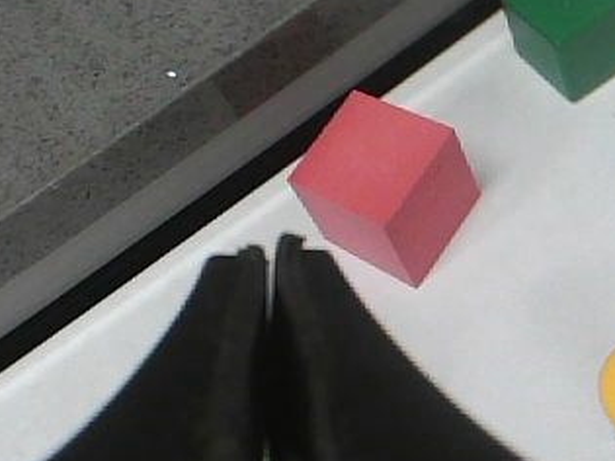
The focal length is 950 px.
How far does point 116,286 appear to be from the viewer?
55.3 centimetres

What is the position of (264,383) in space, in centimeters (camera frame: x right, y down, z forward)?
(-0.5, 1.6, 10.7)

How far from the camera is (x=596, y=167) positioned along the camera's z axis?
47.6 centimetres

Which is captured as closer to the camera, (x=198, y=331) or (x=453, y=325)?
(x=198, y=331)

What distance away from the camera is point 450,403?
0.278 feet

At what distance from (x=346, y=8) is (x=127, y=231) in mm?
172

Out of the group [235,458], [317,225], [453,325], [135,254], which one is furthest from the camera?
[135,254]

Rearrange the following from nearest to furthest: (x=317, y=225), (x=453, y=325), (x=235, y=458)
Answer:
(x=235, y=458)
(x=453, y=325)
(x=317, y=225)

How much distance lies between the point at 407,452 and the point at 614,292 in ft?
1.282

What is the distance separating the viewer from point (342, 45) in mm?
498

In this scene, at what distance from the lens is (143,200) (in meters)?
0.517

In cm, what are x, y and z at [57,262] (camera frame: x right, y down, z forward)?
(-13.6, 1.7, 52.5)

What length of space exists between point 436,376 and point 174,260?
165 millimetres

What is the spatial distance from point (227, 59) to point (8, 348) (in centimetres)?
21.4

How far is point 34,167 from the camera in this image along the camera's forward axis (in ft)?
1.565

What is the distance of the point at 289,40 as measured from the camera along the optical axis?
475 millimetres

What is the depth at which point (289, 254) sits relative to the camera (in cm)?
11.9

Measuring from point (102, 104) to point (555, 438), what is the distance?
0.263 meters

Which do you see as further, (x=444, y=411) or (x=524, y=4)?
(x=524, y=4)

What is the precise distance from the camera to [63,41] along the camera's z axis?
522 mm

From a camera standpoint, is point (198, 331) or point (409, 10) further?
point (409, 10)

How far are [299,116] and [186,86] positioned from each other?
7.9cm

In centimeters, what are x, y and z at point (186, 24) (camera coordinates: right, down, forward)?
(-6.3, -10.7, 49.1)
